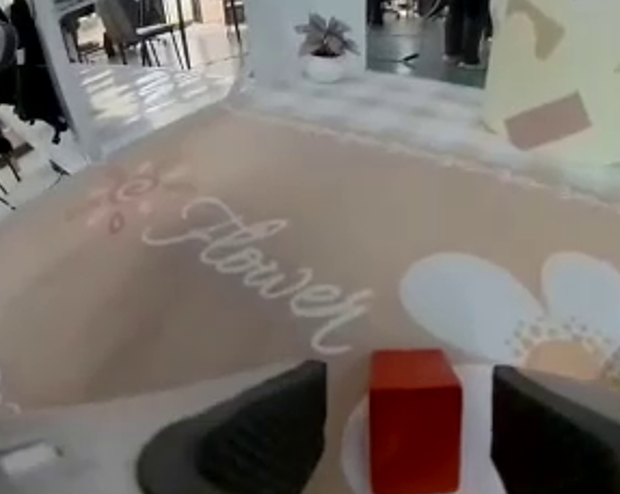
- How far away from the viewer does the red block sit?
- I'd say 79 millimeters.
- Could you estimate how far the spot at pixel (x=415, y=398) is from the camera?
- It's roughly 79 millimeters from the lens.
